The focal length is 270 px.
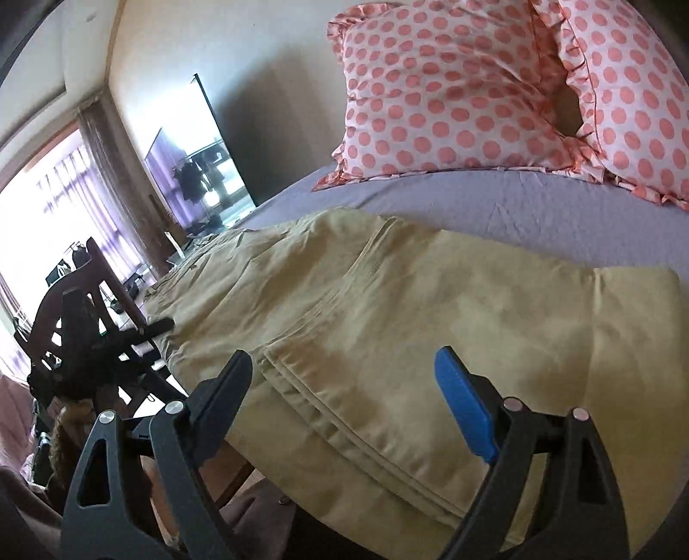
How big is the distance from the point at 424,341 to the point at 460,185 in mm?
258

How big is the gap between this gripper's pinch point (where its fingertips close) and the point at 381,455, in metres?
0.061

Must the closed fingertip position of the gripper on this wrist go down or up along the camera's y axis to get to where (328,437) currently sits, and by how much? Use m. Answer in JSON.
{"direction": "down", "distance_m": 0.056}

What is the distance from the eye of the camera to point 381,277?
0.769 feet

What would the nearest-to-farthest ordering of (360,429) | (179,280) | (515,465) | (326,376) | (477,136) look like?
(515,465) < (360,429) < (326,376) < (477,136) < (179,280)

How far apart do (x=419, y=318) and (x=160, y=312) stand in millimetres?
349

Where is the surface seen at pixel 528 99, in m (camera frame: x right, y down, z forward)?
(0.317, -0.311, 0.290)

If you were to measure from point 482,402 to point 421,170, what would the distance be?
1.342ft

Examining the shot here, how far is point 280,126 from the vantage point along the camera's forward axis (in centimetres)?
78.7

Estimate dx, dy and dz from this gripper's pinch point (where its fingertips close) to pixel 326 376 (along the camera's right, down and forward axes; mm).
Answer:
(-13, 29, 45)

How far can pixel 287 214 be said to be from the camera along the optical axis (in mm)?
470

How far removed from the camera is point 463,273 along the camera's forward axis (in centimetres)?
20.1

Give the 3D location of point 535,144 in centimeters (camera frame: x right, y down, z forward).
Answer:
(28.5, -20.3, 27.8)

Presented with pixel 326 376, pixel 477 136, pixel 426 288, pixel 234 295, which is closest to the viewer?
pixel 326 376

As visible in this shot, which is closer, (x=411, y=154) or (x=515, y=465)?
(x=515, y=465)

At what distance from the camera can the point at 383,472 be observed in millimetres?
111

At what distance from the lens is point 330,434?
0.139 metres

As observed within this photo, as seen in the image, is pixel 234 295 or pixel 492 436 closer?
pixel 492 436

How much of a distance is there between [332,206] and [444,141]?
213mm

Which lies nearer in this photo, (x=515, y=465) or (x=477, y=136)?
(x=515, y=465)

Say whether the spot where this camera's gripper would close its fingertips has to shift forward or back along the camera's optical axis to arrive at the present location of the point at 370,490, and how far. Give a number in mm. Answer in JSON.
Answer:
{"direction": "back", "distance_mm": 25}

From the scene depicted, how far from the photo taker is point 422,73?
0.346 m

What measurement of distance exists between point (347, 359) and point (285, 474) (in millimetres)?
90

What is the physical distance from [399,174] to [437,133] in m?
0.101

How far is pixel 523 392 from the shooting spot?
4.45 inches

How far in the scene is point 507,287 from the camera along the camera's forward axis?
172 millimetres

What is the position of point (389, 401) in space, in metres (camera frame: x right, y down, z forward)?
(0.028, 0.071, 0.144)
